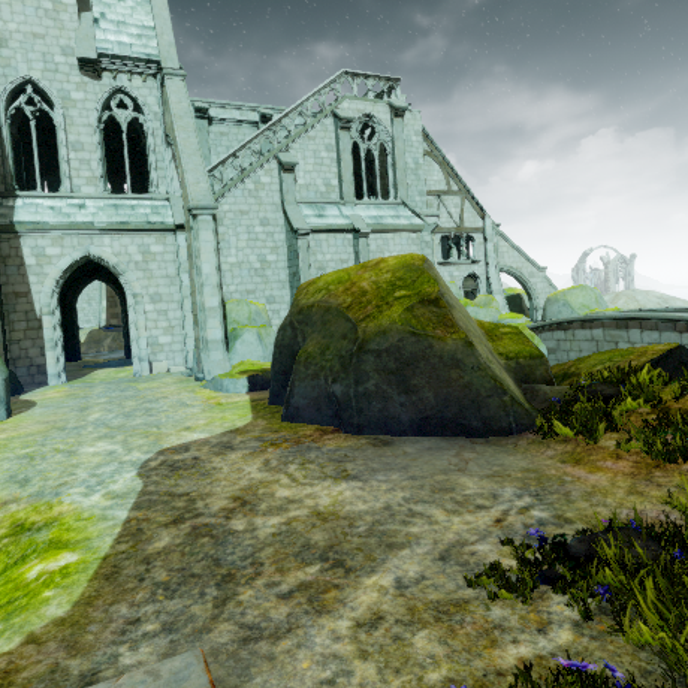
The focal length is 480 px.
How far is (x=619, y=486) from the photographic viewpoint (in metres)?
5.45

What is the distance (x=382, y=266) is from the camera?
11.2 meters

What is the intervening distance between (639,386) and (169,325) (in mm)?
16279

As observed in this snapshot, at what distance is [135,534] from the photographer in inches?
204

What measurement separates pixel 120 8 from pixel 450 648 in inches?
967

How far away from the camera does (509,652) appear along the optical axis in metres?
3.09

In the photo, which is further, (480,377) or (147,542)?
(480,377)

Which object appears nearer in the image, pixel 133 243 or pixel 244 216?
pixel 133 243

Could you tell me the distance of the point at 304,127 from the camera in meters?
22.4

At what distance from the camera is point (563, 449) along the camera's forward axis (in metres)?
6.81

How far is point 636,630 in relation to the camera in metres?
2.90

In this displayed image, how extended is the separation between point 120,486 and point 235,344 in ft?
33.3

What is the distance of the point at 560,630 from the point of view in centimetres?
326

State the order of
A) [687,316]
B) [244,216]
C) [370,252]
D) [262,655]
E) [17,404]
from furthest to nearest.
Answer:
[370,252] > [244,216] > [687,316] > [17,404] > [262,655]

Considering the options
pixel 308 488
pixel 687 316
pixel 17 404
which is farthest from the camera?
pixel 687 316

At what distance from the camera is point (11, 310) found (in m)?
16.6

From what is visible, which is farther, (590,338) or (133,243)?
(590,338)

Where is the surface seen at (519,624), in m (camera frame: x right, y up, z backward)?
(1.17, -1.87, -3.37)

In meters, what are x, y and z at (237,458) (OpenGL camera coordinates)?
(-1.68, -1.77, -7.52)

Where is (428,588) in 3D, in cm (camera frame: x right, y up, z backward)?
(66, -192, -393)

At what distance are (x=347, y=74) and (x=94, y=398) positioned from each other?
63.6 ft

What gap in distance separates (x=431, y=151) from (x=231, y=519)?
29.0m

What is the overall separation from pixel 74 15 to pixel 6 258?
32.2ft
